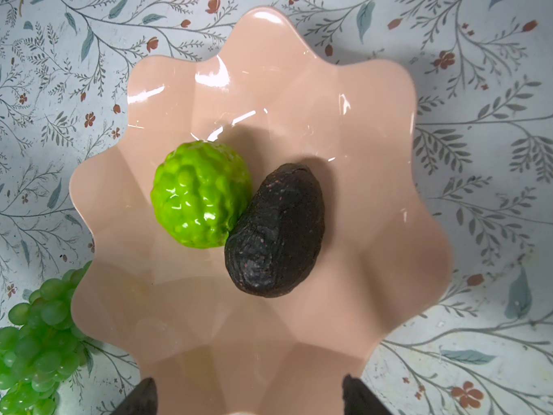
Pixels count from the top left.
How much lateral travel brings the tool tip in line with the fruit bowl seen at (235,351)? Close to 11 mm to the left.
How do I get my jaws over to the dark wrinkled avocado? Need all three directions. The dark wrinkled avocado is 14 mm to the right, 10 mm up and 83 mm forward.
Is the bumpy green ball positioned to the left or right of the gripper in this frame? Left!
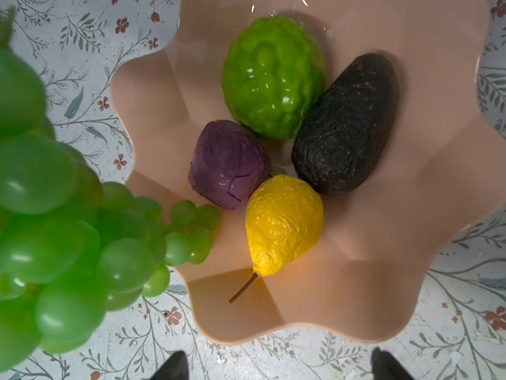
How much lateral travel brings the tool tip in line with the dark avocado? Close to 39 mm to the right.
How do I get my jaws over to the fruit bowl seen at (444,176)? Need all three directions. The fruit bowl is 100 mm to the right, 27 mm up and 96 mm forward.
Is the wrinkled purple ball seen at (231,166) positioned to the left or right of the gripper in this frame? Left!
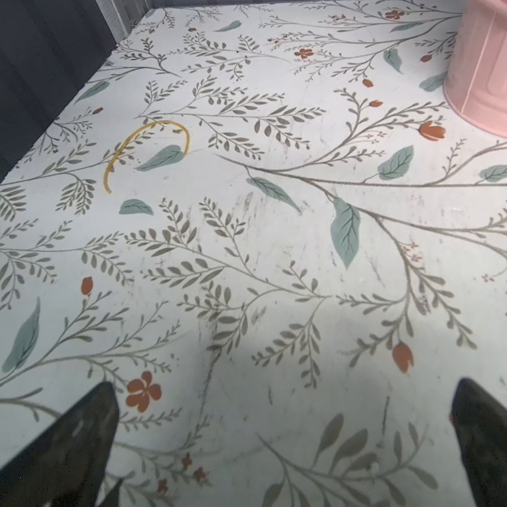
How much lateral travel brings the tool tip in line with the floral table cover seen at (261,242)? Close to 10 mm to the left.
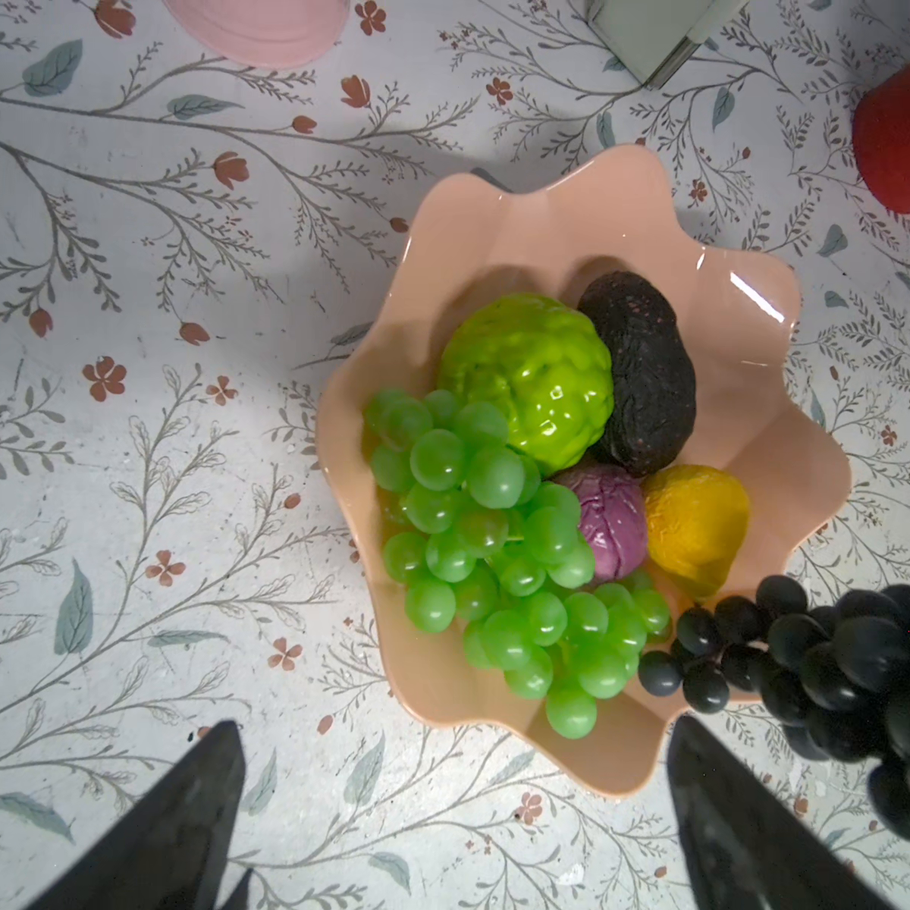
How much lateral travel brings the tool tip in line with the peach-pink fruit bowl seen at (490,241)? Close to 19 mm to the right.
